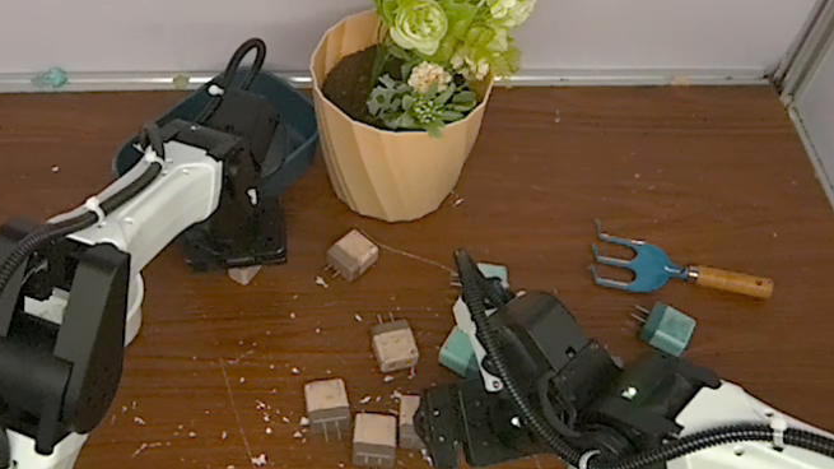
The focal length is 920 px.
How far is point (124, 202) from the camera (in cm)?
66.8
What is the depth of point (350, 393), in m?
0.941
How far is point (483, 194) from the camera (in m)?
1.118
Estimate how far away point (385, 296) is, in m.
1.027
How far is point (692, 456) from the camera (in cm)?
55.2
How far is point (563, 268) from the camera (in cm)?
103.9
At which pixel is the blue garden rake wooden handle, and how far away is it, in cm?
(653, 268), 104.7 cm
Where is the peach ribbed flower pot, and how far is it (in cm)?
(387, 172), 99.1 cm
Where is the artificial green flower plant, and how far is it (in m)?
(452, 7), 0.919 m
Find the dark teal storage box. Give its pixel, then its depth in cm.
(289, 105), 113.8 cm
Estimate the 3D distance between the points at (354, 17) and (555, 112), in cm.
33.4
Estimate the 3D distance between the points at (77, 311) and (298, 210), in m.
0.533
